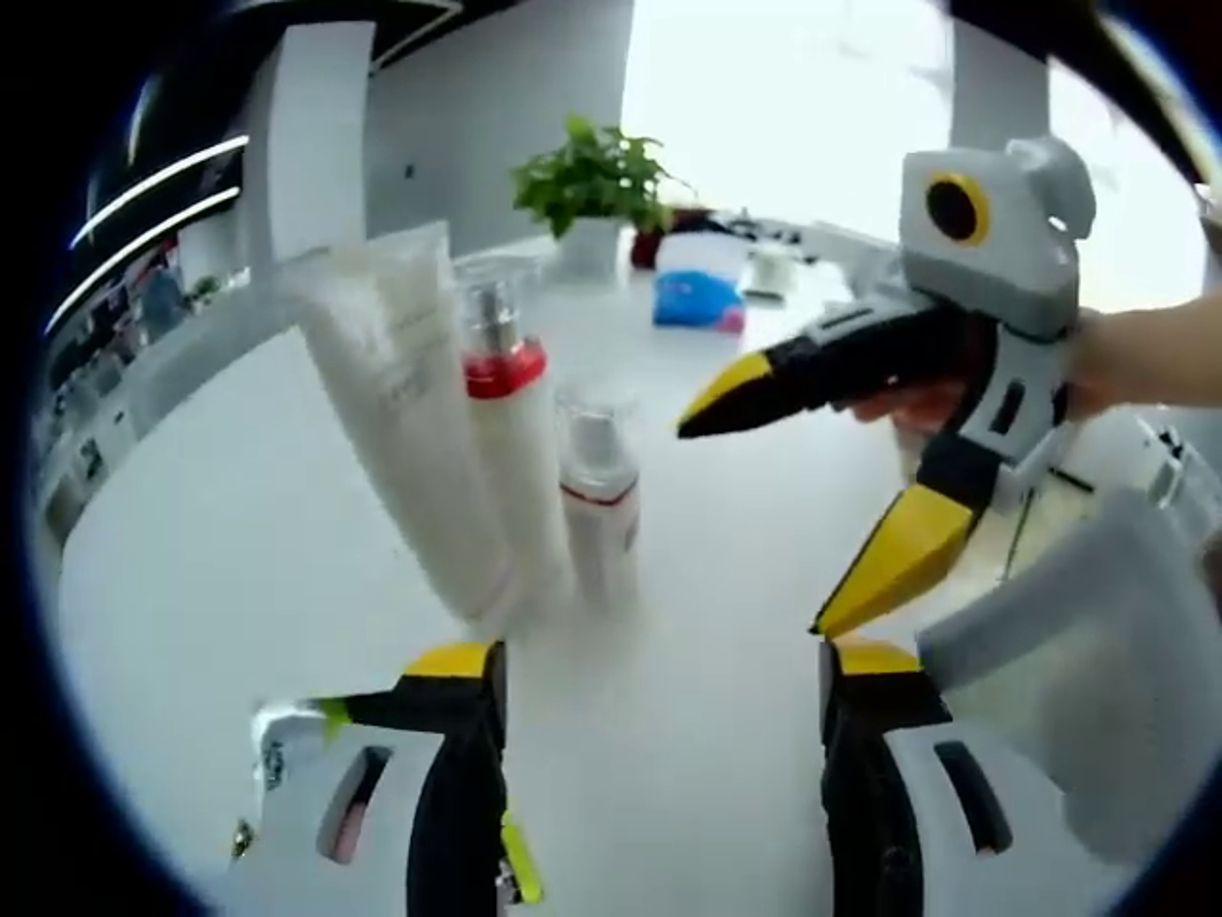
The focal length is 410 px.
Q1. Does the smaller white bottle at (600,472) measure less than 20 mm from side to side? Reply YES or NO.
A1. NO

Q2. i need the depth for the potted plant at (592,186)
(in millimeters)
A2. 659 mm

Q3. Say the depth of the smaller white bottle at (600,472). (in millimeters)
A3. 156 mm

